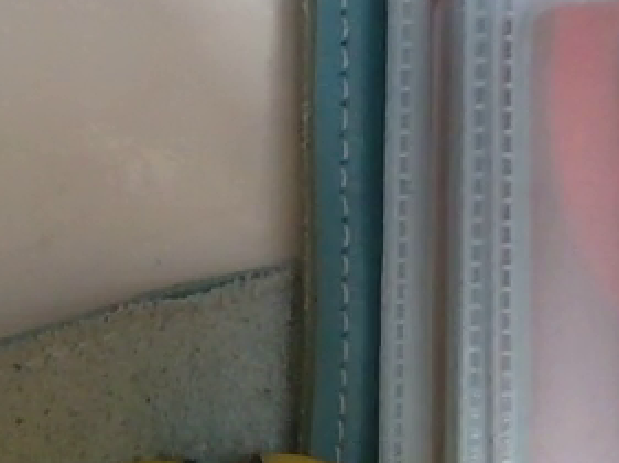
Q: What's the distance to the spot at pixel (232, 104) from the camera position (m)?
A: 0.087 m
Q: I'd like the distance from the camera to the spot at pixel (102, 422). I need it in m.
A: 0.085 m
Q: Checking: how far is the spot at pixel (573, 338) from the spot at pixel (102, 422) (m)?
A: 0.048 m
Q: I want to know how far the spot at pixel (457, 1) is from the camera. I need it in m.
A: 0.084 m
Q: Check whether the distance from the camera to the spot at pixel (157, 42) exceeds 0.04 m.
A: yes
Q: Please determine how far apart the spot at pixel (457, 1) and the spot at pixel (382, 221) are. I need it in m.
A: 0.023 m
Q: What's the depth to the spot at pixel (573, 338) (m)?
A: 0.092 m
